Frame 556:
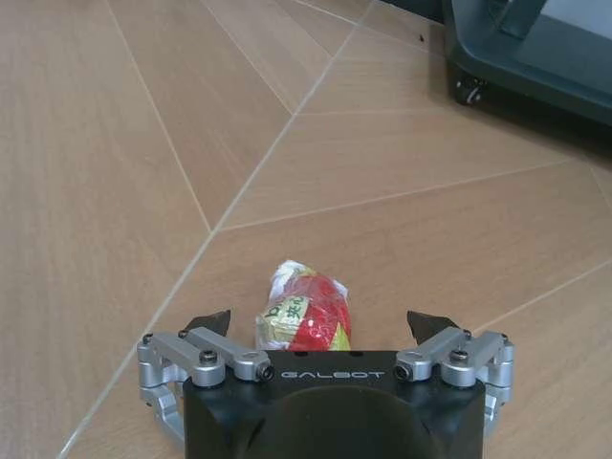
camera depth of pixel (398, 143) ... 16.1 inches
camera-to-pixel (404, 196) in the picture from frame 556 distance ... 13.7 inches
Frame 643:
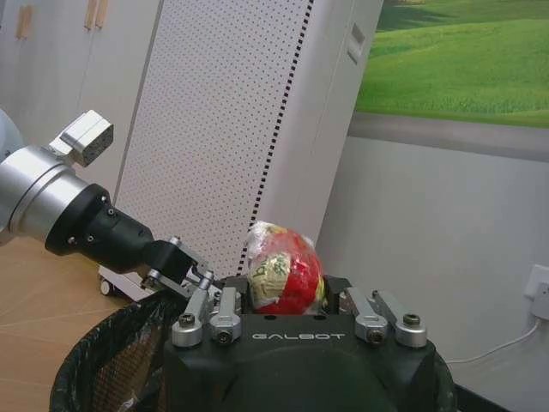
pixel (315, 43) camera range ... 27.0 inches
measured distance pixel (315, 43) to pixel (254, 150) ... 10.0 inches
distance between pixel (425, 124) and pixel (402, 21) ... 14.4 inches
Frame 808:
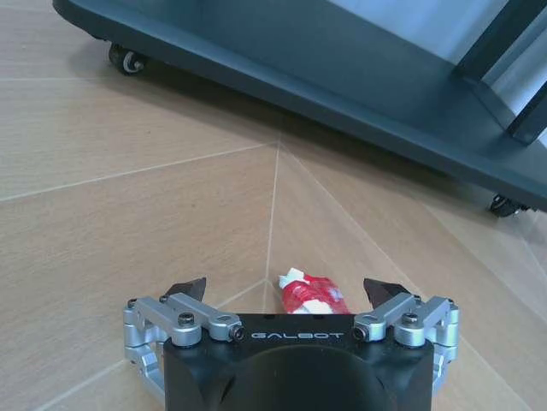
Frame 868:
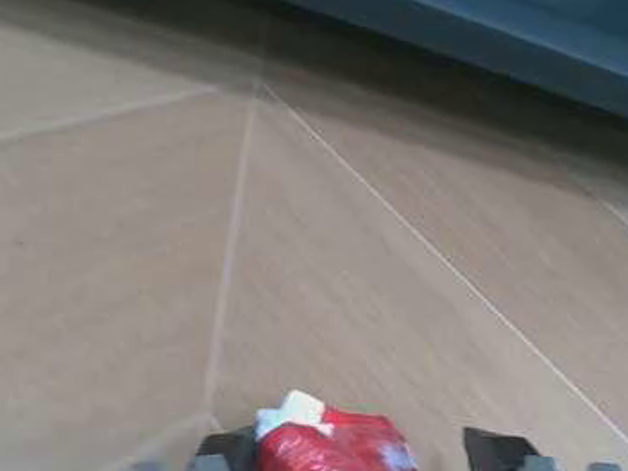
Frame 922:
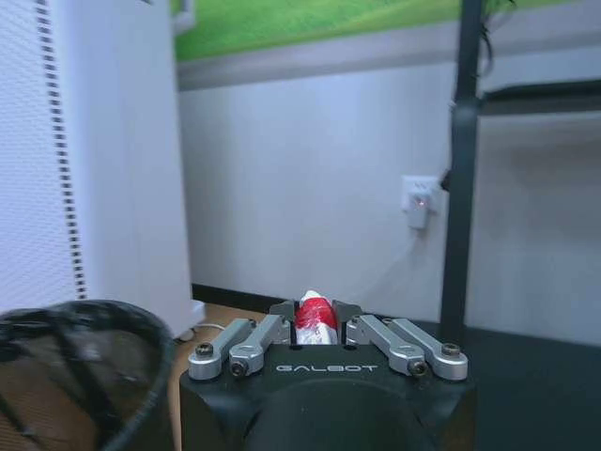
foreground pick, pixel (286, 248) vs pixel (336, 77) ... Pixel (336, 77)
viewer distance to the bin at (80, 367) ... 14.6 inches
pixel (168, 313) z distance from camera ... 34.4 inches
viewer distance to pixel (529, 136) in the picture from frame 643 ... 34.3 inches
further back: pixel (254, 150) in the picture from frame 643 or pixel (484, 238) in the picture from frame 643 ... Pixel (484, 238) in the picture from frame 643
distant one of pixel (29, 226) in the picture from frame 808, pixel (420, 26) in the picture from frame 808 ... Pixel (420, 26) in the picture from frame 808
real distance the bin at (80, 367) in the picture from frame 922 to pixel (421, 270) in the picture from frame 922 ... 30.8 inches
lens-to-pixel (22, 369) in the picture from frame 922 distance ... 13.6 inches
